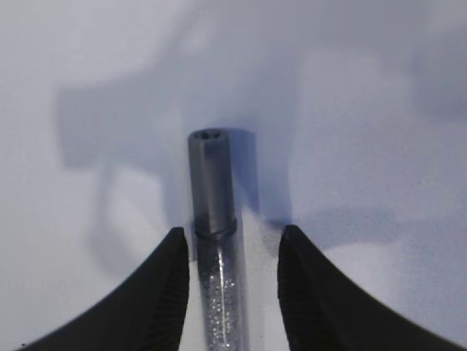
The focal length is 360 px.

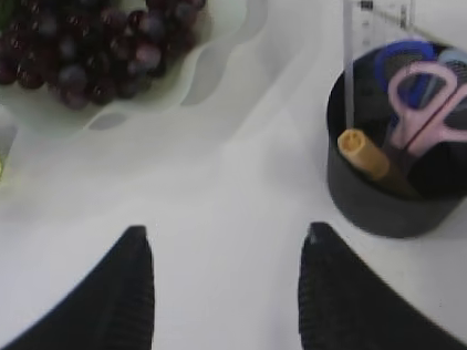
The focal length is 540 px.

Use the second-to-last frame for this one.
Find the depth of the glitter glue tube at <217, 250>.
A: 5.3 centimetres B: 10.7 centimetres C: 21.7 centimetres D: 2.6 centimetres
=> B
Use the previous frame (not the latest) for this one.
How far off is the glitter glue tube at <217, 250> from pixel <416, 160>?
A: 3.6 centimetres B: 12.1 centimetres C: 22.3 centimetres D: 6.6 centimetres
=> D
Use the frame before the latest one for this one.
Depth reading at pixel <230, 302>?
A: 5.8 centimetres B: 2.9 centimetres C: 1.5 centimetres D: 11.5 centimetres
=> D
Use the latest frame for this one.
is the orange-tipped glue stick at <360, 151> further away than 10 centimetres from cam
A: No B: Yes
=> B
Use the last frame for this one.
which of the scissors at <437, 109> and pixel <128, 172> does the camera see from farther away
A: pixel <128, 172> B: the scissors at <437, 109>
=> A
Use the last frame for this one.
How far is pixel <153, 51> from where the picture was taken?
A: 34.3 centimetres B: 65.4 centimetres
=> A
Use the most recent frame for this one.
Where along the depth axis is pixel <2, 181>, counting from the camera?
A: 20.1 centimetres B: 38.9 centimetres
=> B
